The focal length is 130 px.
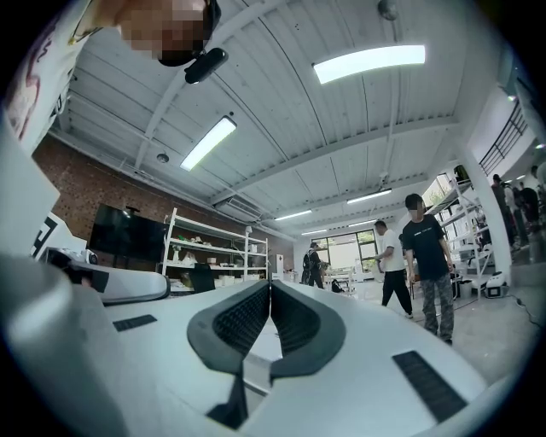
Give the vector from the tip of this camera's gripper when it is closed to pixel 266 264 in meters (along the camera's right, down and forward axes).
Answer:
(-0.213, 1.616, 3.998)

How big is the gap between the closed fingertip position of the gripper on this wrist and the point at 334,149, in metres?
2.331

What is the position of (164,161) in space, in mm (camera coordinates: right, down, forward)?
(-1773, -860, 1611)

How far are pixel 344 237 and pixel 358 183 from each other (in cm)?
364.2

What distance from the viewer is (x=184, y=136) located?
5.664ft

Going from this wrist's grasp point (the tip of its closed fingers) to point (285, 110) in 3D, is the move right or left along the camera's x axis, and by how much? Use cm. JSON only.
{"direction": "right", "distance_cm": 17.8}

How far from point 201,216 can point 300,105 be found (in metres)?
3.358

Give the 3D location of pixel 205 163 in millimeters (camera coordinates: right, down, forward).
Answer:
(-1418, -1066, 2372)

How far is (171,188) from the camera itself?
8.337 ft

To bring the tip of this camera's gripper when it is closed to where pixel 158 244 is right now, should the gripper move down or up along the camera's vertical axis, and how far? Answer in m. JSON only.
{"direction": "down", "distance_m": 0.503}

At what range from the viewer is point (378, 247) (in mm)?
4930

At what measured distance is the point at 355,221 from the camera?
190.78 inches

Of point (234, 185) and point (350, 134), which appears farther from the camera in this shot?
point (234, 185)

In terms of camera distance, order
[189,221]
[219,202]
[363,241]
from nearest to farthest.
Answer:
1. [189,221]
2. [219,202]
3. [363,241]

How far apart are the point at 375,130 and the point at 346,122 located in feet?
1.856

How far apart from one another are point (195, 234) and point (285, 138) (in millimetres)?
3004

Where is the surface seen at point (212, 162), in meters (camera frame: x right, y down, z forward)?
(-1.240, -1.069, 2.373)

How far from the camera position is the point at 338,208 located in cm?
439.1

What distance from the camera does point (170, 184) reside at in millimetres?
2566

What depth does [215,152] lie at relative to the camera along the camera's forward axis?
7.011ft

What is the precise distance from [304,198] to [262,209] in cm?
144.8

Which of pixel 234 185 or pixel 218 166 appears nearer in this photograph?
pixel 218 166

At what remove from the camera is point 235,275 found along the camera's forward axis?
362.9 centimetres

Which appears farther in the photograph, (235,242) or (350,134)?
(235,242)

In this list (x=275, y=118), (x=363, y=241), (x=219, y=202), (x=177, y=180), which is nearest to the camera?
(x=275, y=118)

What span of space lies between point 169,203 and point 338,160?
3.907m

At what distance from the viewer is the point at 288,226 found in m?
6.204
